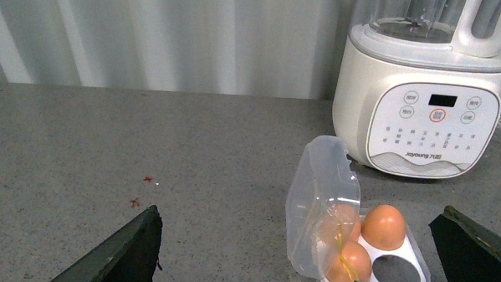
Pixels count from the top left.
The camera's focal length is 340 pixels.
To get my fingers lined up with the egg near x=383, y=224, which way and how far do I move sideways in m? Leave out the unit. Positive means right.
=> 0.104
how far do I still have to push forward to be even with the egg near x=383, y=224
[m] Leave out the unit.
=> 0.164
